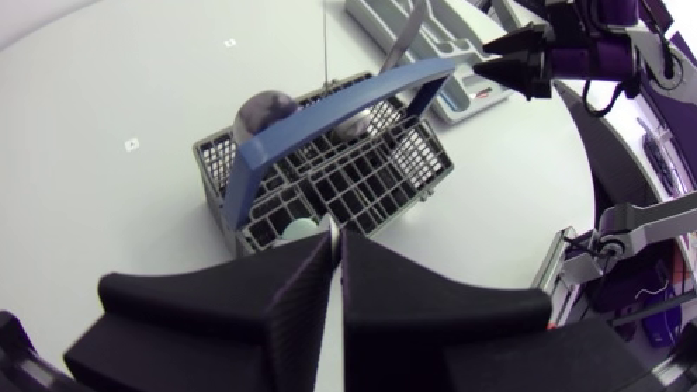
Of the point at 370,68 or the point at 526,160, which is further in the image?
the point at 526,160

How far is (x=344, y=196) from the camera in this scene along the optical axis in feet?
0.900

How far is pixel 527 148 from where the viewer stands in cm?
59.4

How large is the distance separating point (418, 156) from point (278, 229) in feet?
0.579

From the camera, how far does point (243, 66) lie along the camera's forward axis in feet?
1.439

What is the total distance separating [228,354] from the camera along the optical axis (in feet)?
0.128

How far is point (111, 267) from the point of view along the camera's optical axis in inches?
10.78

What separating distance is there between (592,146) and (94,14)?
266.9 cm

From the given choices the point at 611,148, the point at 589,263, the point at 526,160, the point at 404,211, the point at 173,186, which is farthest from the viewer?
the point at 611,148

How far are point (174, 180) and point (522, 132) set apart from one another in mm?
653

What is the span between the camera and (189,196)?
0.339 meters

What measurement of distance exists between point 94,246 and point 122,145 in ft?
0.441

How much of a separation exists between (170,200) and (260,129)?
0.698 feet

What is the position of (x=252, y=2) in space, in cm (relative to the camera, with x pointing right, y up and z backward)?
(-18.7, 36.3, -50.5)

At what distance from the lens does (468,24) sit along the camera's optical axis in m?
0.638

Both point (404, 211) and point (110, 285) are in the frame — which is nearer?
point (110, 285)

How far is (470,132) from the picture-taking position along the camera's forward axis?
0.544m

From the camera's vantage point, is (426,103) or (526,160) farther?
(526,160)

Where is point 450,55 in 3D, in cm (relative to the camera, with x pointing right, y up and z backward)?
(20.1, 27.0, -55.6)

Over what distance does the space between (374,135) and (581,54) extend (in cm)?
25.1

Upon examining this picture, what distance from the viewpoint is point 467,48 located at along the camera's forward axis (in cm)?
60.4

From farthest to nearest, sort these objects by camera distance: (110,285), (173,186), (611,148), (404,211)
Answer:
(611,148), (173,186), (404,211), (110,285)

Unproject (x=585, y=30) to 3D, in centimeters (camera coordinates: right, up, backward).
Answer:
(25.6, 16.7, -23.6)
